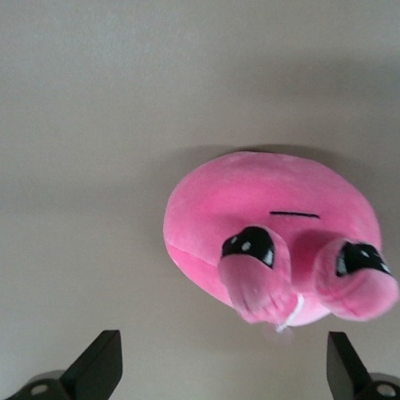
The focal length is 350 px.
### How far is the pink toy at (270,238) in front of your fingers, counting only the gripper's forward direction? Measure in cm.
Approx. 5.1 centimeters.

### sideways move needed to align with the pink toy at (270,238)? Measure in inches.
1.0 inches to the right.

